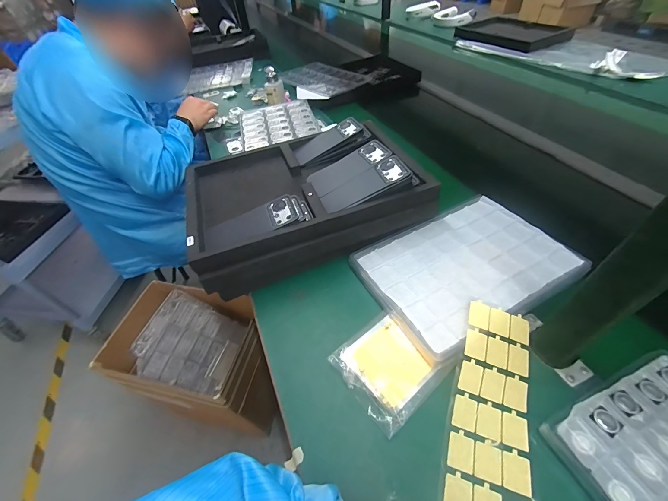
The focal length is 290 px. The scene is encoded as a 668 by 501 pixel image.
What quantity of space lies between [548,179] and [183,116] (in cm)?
112.9

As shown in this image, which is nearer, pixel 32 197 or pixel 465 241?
pixel 465 241

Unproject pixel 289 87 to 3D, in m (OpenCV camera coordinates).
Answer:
(-0.166, -0.608, 1.090)

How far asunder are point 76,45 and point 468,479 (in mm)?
1098

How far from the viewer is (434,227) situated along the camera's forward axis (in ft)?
1.80

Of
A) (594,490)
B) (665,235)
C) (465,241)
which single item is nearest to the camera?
(665,235)

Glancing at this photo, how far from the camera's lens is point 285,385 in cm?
39.7

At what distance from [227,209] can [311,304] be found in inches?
9.39

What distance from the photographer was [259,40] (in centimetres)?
140.0

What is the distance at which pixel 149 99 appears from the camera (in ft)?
3.06

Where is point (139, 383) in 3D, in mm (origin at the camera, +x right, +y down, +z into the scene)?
(-519, 356, 780)

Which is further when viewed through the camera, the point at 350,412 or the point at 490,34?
the point at 490,34

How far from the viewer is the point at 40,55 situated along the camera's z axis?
0.62 m

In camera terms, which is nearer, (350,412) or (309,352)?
(350,412)

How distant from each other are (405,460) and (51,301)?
1792 mm

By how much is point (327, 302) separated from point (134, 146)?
0.62 meters

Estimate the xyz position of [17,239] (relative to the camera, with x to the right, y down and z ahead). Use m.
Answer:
(-1.169, -0.041, 1.084)

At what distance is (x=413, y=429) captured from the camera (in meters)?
0.35

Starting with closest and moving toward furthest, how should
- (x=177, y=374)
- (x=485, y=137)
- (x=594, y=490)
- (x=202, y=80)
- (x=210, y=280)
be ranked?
1. (x=594, y=490)
2. (x=210, y=280)
3. (x=177, y=374)
4. (x=485, y=137)
5. (x=202, y=80)

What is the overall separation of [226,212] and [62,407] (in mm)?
1236

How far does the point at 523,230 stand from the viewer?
0.52 metres

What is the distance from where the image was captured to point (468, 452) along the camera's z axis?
0.33 m

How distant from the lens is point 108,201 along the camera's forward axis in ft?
2.68
